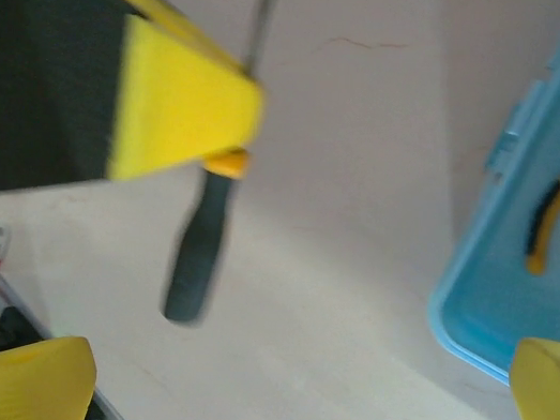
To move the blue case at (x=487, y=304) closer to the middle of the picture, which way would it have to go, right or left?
left
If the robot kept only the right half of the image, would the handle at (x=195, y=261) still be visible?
no
